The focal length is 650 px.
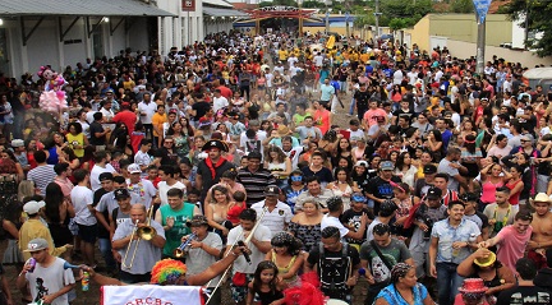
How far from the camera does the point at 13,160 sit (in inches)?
366

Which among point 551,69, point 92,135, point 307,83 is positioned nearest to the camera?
point 92,135

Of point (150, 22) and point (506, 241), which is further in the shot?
point (150, 22)

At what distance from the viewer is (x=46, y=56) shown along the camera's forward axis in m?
21.4

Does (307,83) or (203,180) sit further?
(307,83)

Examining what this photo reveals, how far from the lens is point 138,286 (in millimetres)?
4240

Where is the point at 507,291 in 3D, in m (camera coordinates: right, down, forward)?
(1.88, 1.13, 5.12)

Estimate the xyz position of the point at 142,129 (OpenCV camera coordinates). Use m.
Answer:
(-2.73, -0.47, 13.66)

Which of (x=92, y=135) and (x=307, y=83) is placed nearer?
(x=92, y=135)

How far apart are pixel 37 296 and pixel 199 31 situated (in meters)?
36.3

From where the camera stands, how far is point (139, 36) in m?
33.0

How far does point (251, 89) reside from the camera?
2092 cm

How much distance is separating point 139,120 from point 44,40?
9021mm

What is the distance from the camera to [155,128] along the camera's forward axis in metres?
12.5

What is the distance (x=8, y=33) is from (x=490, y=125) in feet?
43.9

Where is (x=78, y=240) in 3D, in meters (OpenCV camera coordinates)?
(-2.60, 1.17, 8.88)

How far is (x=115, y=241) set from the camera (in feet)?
22.2

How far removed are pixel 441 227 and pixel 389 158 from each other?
10.2 ft

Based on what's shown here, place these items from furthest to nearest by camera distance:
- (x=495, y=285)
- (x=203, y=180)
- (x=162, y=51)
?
(x=162, y=51)
(x=203, y=180)
(x=495, y=285)

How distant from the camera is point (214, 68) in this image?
23.1 metres

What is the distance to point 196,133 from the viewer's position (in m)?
10.6

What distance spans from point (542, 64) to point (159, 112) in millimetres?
19658

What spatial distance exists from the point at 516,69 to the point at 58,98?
14.1 metres
